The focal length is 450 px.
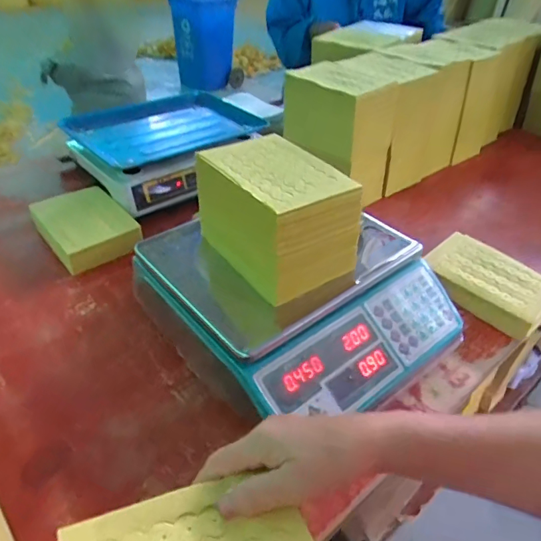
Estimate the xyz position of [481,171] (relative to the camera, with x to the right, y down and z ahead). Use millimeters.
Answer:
(463, -217, 978)

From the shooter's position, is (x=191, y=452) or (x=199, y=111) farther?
(x=199, y=111)

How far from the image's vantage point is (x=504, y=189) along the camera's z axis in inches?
38.27

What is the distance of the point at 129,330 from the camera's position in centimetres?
56.8

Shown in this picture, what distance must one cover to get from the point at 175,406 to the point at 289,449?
215 mm

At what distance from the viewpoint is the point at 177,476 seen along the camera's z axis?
1.435 feet

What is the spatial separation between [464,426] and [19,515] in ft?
1.29

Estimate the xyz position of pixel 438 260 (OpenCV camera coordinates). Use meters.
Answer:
(0.243, -0.015, 0.645)

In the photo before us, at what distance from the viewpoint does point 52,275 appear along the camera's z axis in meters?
0.65

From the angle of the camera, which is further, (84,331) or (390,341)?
(84,331)

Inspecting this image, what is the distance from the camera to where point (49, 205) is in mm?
679

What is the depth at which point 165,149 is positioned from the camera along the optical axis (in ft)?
2.38

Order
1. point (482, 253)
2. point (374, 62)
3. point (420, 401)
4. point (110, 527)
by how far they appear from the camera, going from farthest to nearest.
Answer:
point (374, 62), point (482, 253), point (420, 401), point (110, 527)

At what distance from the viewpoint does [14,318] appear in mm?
575

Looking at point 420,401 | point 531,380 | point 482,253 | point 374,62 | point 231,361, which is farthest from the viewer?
point 531,380

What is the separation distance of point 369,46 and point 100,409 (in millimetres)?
826

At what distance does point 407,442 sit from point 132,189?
1.843ft

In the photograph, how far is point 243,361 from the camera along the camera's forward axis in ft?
1.43

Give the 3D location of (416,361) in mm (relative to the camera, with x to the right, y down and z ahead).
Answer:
(168, 105, 514)

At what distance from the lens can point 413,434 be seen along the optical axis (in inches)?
12.72

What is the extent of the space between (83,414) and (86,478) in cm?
6.9

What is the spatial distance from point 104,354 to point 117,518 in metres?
0.26

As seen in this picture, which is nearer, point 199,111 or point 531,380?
point 199,111
